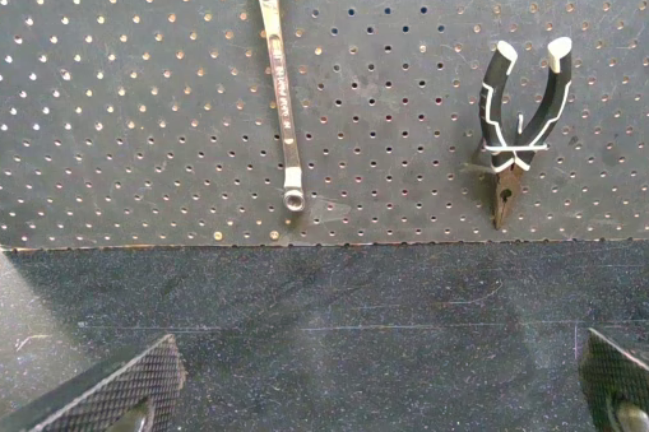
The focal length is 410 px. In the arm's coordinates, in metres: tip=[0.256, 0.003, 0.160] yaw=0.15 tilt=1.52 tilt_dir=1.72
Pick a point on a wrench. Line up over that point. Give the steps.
Wrench: at (279, 89)
Going straight down, the gripper lands: below the picture
Gap right in the picture ≈ -0.082 m
Gap up in the picture ≈ 0.233 m
Picture right, in the arm's axes = (cos(yaw), sin(yaw)) = (cos(0.15), sin(0.15)) = (0.989, 0.149)
Picture up, in the arm's axes = (-sin(yaw), cos(yaw)) = (-0.149, 0.989)
Move = gap right · picture right + gap up · picture up = -0.082 · (0.989, 0.149) + 0.233 · (-0.149, 0.989) = (-0.116, 0.218) m
New position = tip + move = (0.256, 0.003) + (-0.116, 0.218) = (0.140, 0.221) m
Distance to move = √((-0.116)² + 0.218²) = 0.247 m
Lined up before moving (within 0.02 m)? 0.247 ≥ 0.02, so no
